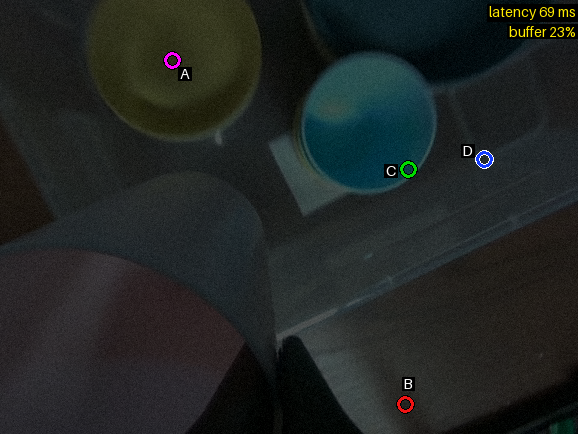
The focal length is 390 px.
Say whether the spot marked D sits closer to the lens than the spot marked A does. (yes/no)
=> no
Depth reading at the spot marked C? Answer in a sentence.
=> The spot marked C sits about 23.2 cm away.
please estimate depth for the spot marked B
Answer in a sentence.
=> It's roughly 39.0 cm from the lens.
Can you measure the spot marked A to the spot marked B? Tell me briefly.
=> Straight line: 38.2 cm.
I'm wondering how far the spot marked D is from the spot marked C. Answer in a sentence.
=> I'd say 17.6 cm.
